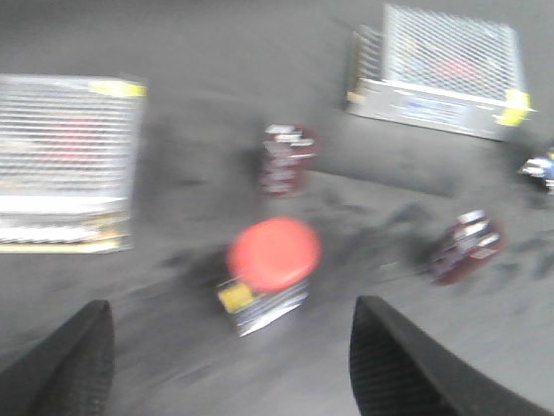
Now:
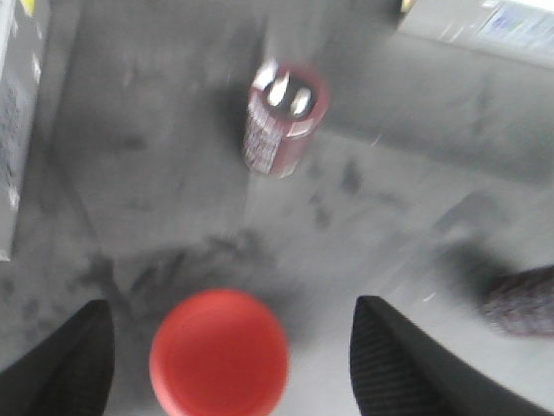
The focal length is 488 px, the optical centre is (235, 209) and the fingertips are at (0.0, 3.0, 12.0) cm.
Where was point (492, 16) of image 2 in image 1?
[408, 101]
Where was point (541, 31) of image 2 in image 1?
[440, 108]
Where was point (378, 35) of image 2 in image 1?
[335, 116]
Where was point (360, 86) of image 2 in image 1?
[329, 146]
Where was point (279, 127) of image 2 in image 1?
[291, 153]
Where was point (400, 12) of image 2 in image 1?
[347, 101]
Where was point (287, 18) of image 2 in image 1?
[279, 110]
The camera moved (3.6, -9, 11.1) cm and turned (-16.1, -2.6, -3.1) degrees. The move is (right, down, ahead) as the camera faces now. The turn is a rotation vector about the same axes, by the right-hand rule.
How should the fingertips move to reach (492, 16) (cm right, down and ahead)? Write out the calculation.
In image 1: (408, 101)
Lens distortion: small
Without the rotation = (408, 101) rotated by (16.1, 2.6, 3.1) degrees = (465, -49)
Shift in y = -49 − 16 = -65 px
Pixels from centre = -49 − 209 = -258 px
Depth = (focal length × move down − pixels from centre × move ahead) ÷ shift = (488 × (-9) − (-258) × 11.1) ÷ (-65) = (-4392 − (-2863.8)) ÷ (-65) = -1528.2 ÷ (-65) = 23.5 cm
Right of the camera ≈ 12.2 cm
Down from the camera ≈ -9.2 cm
From the fingertips = (right, down, depth) − fingertips = (12.2, -9.2, 23.5) − (0.0, 3.0, 12.0) = (12.2, -12.2, 11.5) cm
Would the fingertips close on that exact spot? no
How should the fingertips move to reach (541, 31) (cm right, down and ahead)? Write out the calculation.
In image 1: (440, 108)
Lens distortion: small
Without the rotation = (440, 108) rotated by (16.1, 2.6, 3.1) degrees = (500, -38)
Shift in y = -38 − 31 = -69 px
Pixels from centre = -38 − 209 = -247 px
Depth = (focal length × move down − pixels from centre × move ahead) ÷ shift = (488 × (-9) − (-247) × 11.1) ÷ (-69) = (-4392 − (-2741.7)) ÷ (-69) = -1650.3 ÷ (-69) = 23.9 cm
Right of the camera ≈ 14.8 cm
Down from the camera ≈ -8.6 cm
From the fingertips = (right, down, depth) − fingertips = (14.8, -8.6, 23.9) − (0.0, 3.0, 12.0) = (14.8, -11.6, 11.9) cm
Would the fingertips close on that exact spot? no
